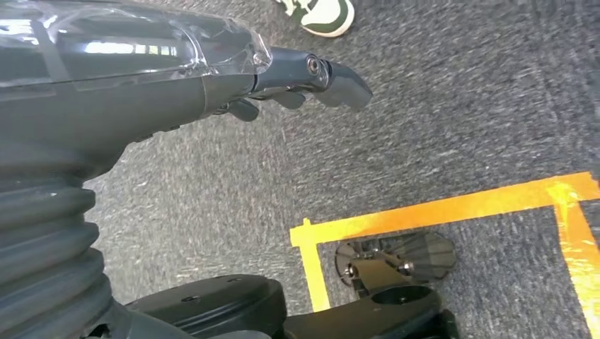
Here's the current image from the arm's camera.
Operator: what is distance of the point at (516,79) to the camera
A: 9.6 centimeters
B: 44.6 centimeters
C: 96.1 centimeters
D: 20.7 centimeters
Robot: B: 44.6 centimeters
Operator: Which sits further from the lens, the point at (533,186) or the point at (398,164)?
A: the point at (398,164)
B: the point at (533,186)
Robot: A: the point at (398,164)
Operator: Compare the shoe at (318,14) with the point at (519,170): which one is closer to the camera?
A: the point at (519,170)
B: the shoe at (318,14)
Robot: A: the point at (519,170)
Operator: When you look at this photo, can you tell me which of the two, the point at (299,20) or the point at (480,186), is positioned farther away from the camera that took it?
A: the point at (480,186)
B: the point at (299,20)
Robot: B: the point at (299,20)
Operator: Tell me how far into the scene the point at (562,261) sits, measured from the camera.
A: 41.0 centimeters
B: 69.1 centimeters
C: 116.5 centimeters
Robot: A: 41.0 centimeters
Operator: What's the distance between the shoe at (318,14) and the point at (480,186)?
A: 13.1 centimeters
B: 19.2 centimeters
C: 28.3 centimeters
D: 41.6 centimeters
Robot: D: 41.6 centimeters
Operator: Q: distance between the point at (516,79) and the point at (519,170)?
A: 13.5 centimeters
B: 21.8 centimeters
Robot: A: 13.5 centimeters
